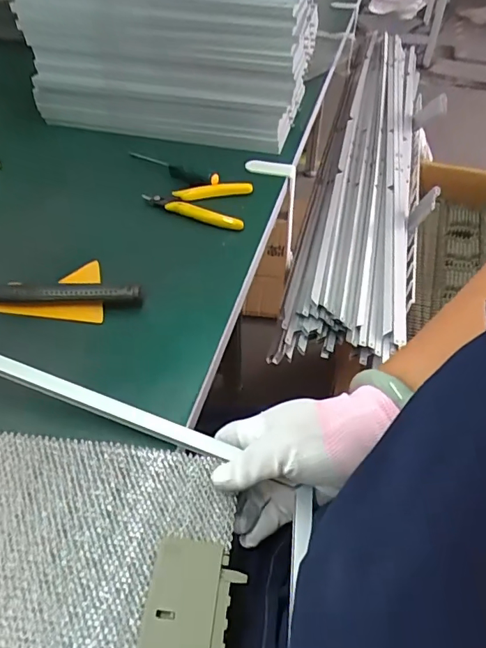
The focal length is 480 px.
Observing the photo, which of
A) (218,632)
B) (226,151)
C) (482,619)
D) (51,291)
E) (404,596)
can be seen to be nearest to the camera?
(482,619)

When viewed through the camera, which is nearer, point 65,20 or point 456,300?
point 456,300

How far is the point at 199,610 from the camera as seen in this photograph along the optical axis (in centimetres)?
28.0

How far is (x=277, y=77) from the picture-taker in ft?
1.816

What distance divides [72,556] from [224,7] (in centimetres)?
54.2

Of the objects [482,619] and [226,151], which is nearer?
[482,619]

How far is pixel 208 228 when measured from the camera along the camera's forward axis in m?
0.524

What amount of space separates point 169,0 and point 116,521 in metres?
0.557

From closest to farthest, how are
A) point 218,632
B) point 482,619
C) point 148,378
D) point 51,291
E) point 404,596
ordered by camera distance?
point 482,619 < point 404,596 < point 218,632 < point 51,291 < point 148,378

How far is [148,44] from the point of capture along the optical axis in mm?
592

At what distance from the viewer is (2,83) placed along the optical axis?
2.107 feet

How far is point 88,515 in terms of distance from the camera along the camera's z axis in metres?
0.314

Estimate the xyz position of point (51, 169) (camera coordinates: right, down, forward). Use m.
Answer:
(-0.245, -0.198, 0.625)

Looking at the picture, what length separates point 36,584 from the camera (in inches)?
11.32

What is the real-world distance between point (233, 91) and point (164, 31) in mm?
103

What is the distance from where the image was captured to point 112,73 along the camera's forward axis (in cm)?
62.6

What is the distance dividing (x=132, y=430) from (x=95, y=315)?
12.9 cm

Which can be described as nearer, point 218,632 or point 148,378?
point 218,632

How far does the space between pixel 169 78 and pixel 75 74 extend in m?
0.131

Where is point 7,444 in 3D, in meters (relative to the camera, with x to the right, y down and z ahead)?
(-0.167, 0.086, 0.342)

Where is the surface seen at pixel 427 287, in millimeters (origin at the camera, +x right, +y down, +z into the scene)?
(342, -67, 883)

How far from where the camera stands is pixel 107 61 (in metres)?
0.619

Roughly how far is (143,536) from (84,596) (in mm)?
46
